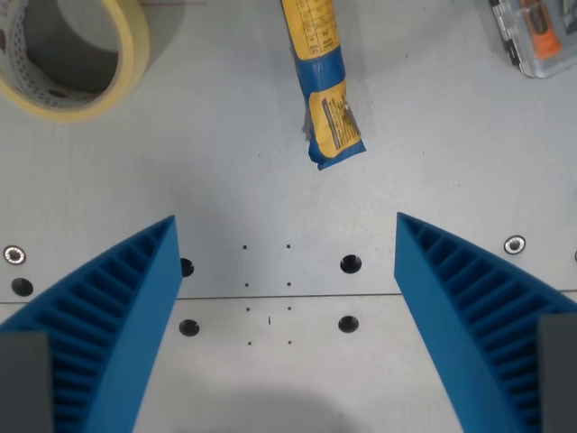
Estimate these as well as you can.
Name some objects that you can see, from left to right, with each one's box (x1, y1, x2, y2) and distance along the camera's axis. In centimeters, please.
yellow masking tape roll: [0, 0, 150, 121], 35.6 cm
yellow and blue package: [281, 0, 366, 170], 37.9 cm
clear plastic case: [491, 0, 577, 78], 36.3 cm

